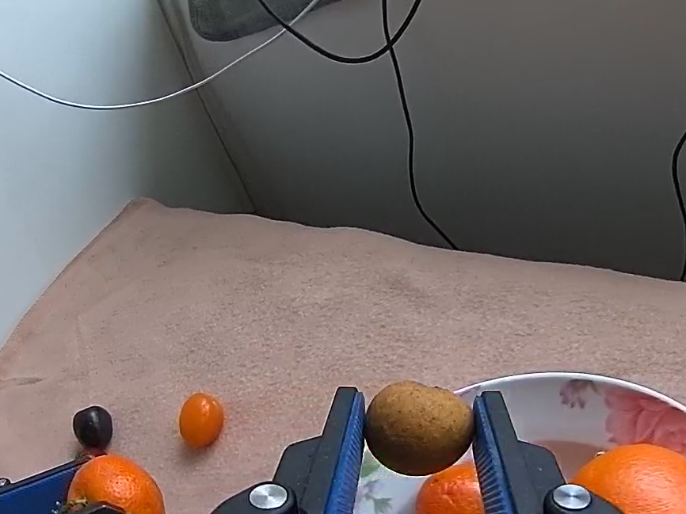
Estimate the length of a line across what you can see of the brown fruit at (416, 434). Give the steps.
Physical size ≈ 2.3 cm
Edges: (407, 475), (429, 385)
Size in pixels = √((429 − 407)² + (475 − 385)²) = 93 px
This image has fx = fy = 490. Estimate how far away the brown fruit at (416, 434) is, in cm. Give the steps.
Distance = focal length × physical size ÷ size in pixels = 490 × 2.3 ÷ 93 = 12.1 cm
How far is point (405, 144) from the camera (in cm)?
42.1
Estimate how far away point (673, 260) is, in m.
0.39
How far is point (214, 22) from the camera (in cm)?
40.2
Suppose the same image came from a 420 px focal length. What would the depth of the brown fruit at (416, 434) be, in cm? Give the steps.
Distance = focal length × physical size ÷ size in pixels = 420 × 2.3 ÷ 93 = 10.4 cm
